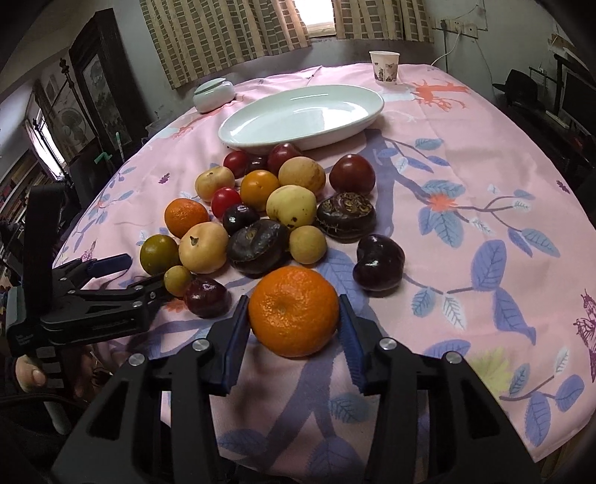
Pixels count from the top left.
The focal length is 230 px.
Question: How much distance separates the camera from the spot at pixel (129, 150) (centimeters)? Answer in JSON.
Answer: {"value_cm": 134.7}

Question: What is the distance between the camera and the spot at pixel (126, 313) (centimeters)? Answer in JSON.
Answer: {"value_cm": 11.0}

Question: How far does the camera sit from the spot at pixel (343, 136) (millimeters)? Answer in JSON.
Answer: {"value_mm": 237}

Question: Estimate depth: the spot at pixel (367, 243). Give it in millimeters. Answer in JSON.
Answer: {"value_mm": 136}

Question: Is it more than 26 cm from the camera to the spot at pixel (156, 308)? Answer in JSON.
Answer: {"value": false}

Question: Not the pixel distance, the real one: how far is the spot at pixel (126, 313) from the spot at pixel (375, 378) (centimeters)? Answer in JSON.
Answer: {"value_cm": 14.0}

